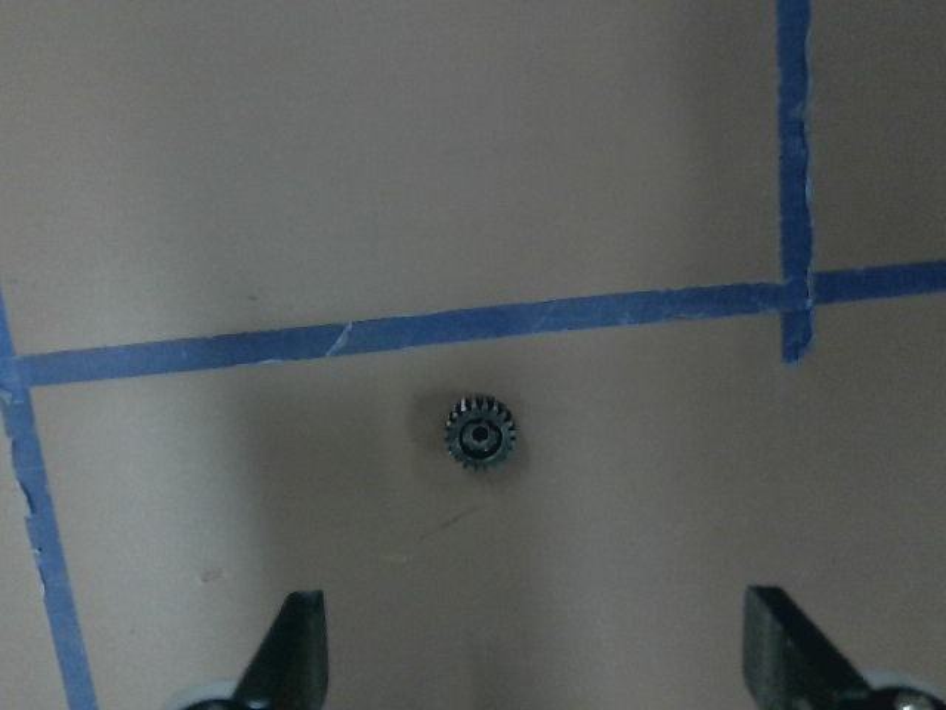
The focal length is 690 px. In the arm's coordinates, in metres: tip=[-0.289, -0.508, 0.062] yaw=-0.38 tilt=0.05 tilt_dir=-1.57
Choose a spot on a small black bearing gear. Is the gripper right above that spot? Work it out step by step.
Small black bearing gear: pixel (479, 435)
Spot straight below the gripper: (513, 508)
Gap right in the image ≈ -0.010 m
Gap up in the image ≈ 0.025 m
Image right, in the arm's axes = (cos(yaw), sin(yaw)) = (cos(-0.38), sin(-0.38)) = (0.929, -0.371)
Image up, in the arm's axes = (-sin(yaw), cos(yaw)) = (0.371, 0.929)
Move = gap right * image right + gap up * image up = -0.010 * (0.929, -0.371) + 0.025 * (0.371, 0.929) = (0.000, 0.027) m
Goal = tip + move = (-0.289, -0.508) + (0.000, 0.027) = (-0.289, -0.481) m
Length of the move = sqrt(0.000^2 + 0.027^2) = 0.027 m
Lined up (within 0.02 m)? 0.027 >= 0.02, so no
